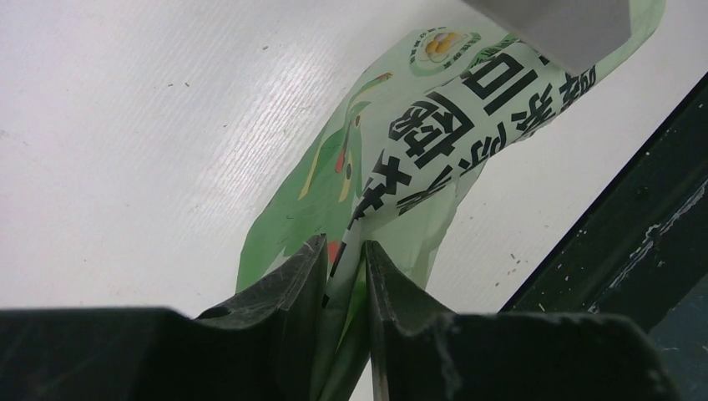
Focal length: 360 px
**Question:** The point at x=337, y=36 is how far from the camera? Round it. Don't use digits.
**Answer:** Eleven inches.

**Question:** How far is the point at x=179, y=233 away from the point at x=191, y=347? Round it. Don't use digits.
**Answer:** Eleven inches.

**Question:** In terms of depth, which comes first from the camera: the point at x=249, y=319 or the point at x=629, y=251?
**Answer:** The point at x=249, y=319.

